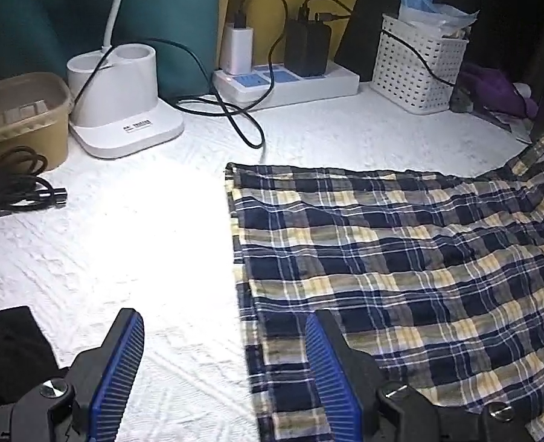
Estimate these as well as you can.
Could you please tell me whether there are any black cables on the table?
Yes, there are black cables on the table.

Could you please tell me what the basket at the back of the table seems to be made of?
White plastic

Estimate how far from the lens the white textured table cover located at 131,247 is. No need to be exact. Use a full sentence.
Seen from the camera, the white textured table cover located at 131,247 lies at a depth of 23cm.

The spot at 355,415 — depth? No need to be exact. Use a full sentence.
The spot at 355,415 sits 7cm from the camera.

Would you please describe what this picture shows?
A checked navy and beige cloth lies on a white textured table surface, with a power strip, cables, a white lamp base, a tan container and a white basket around it, and black and blue gripper fingers in the foreground.

